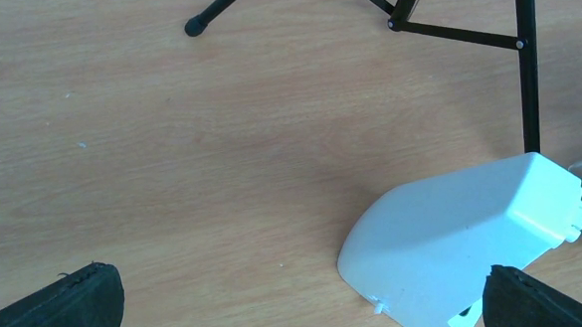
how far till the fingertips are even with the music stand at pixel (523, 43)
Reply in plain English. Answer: Measured along the approach axis, the fingertips are short of the music stand at pixel (523, 43) by 24.7cm.
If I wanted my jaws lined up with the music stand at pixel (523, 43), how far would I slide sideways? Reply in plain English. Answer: The arm's lateral step to align the jaws with the music stand at pixel (523, 43) is 17.4cm right.
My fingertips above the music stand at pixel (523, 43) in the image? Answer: No.
